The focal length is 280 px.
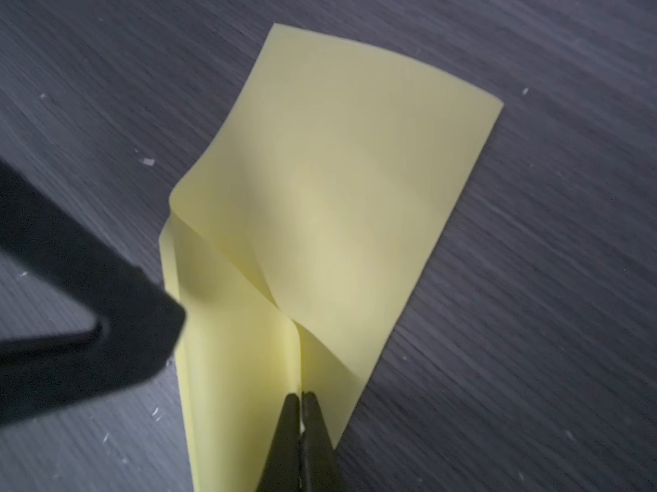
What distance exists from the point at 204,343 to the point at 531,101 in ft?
0.489

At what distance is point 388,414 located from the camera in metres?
0.095

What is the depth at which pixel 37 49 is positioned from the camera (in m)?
0.131

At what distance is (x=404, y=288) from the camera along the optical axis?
0.331 feet

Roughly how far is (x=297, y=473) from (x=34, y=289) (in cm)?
13.3

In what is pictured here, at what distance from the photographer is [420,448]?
0.304 feet

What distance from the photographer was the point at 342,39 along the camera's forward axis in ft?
0.392

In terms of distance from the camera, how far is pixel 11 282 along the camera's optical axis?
0.363 feet

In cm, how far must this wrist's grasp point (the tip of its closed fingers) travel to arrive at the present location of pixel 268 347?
2.2

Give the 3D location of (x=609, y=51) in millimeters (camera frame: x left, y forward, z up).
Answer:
(-103, 111, 68)

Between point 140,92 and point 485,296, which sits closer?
point 485,296

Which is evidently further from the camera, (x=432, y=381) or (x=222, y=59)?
(x=222, y=59)

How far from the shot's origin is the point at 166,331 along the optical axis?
5.9cm

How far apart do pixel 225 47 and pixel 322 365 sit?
0.135m

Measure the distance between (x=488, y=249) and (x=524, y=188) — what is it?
0.025 metres

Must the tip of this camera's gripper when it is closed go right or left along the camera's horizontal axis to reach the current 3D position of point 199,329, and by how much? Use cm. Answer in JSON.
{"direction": "left", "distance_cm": 4.0}

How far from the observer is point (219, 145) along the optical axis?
0.115 metres

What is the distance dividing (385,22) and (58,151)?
158 millimetres

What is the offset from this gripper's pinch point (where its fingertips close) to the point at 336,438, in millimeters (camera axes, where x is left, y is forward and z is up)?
(-11, 1, -11)

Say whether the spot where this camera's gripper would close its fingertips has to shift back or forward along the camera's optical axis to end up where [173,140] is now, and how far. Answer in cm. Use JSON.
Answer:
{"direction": "forward", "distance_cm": 2.3}

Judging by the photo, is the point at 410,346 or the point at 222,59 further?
the point at 222,59

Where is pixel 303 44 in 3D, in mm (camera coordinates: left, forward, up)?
(12, 120, 83)

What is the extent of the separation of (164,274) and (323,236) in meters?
0.065

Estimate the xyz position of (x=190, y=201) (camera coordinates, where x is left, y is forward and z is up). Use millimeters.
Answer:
(58, 110, 17)

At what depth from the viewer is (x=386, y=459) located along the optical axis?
93 millimetres
